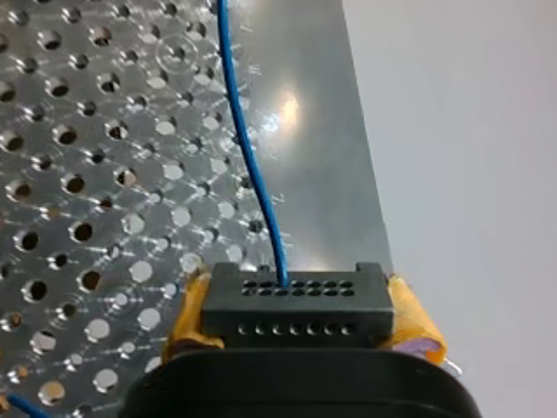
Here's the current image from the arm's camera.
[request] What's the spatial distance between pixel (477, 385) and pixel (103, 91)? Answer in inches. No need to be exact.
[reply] Best guess: 9 in.
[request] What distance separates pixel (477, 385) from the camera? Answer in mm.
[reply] Its depth is about 253 mm.
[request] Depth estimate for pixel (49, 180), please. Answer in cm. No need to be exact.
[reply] It's 21 cm away.
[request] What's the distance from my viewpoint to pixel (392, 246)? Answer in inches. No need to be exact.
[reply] Pixel (392, 246) sits about 10 in away.
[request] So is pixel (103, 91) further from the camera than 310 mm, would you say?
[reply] nope
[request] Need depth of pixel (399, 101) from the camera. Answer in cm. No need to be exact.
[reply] Close to 26 cm.
